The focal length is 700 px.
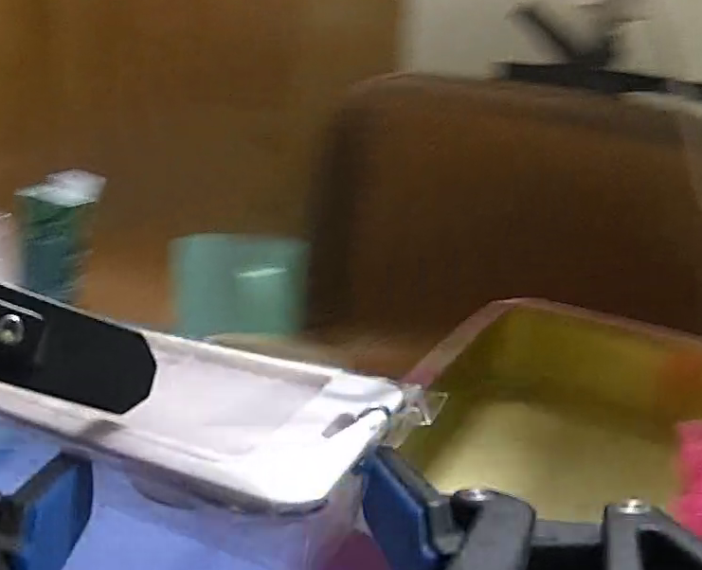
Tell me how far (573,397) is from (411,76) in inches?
10.95

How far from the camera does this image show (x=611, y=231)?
54.0 centimetres

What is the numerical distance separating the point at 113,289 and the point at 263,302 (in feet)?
0.79

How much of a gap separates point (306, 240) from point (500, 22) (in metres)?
0.24

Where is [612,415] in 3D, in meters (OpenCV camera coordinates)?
(0.182, 0.087, 0.459)

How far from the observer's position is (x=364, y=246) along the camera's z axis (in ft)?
1.83

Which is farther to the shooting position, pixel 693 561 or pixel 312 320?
pixel 312 320

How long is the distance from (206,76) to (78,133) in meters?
0.13

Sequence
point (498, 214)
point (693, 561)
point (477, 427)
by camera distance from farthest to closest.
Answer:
1. point (498, 214)
2. point (477, 427)
3. point (693, 561)

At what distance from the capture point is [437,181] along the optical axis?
546 mm

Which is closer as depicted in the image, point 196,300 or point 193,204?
point 196,300

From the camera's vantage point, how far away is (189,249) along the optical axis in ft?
1.52

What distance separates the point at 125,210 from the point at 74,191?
11.9cm

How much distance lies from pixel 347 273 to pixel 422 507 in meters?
0.46

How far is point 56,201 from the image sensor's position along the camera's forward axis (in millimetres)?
469

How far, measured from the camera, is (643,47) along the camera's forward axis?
54.4 centimetres

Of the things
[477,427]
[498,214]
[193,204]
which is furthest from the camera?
[193,204]

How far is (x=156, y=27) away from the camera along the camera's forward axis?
1.859ft

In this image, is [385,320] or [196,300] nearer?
[196,300]

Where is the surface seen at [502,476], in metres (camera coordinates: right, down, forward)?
(0.085, 0.103, 0.374)

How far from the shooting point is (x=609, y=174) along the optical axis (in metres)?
0.53

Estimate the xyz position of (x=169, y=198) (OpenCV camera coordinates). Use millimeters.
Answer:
(-156, -76, 598)

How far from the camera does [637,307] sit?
548 millimetres
